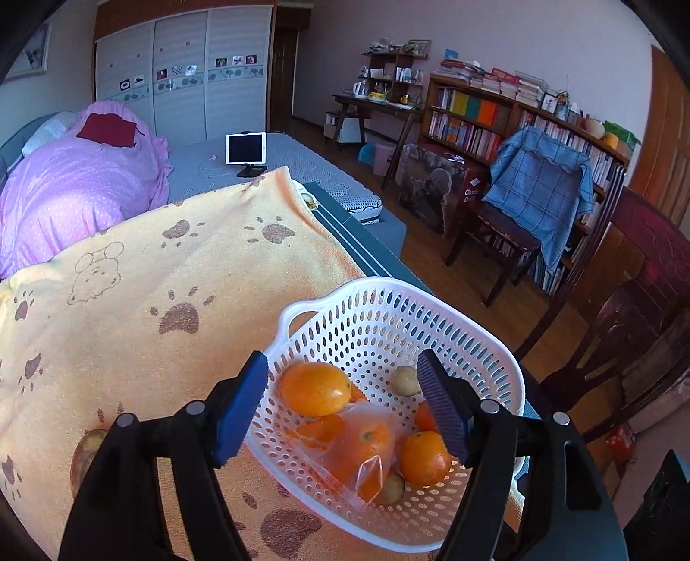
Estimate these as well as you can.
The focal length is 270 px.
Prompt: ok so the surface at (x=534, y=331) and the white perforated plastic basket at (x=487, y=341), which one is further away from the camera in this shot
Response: The surface at (x=534, y=331)

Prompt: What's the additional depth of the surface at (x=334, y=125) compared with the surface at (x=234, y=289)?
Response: 264.8 centimetres

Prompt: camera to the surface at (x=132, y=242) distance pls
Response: 29.3 centimetres

